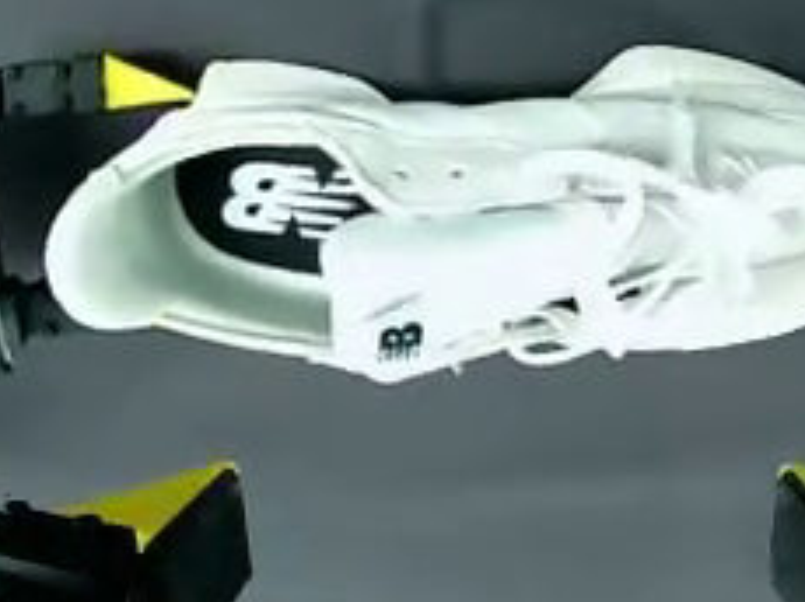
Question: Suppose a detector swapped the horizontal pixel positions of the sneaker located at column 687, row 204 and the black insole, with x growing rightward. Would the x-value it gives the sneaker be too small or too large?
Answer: Too small

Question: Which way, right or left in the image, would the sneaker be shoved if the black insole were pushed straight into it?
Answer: Right

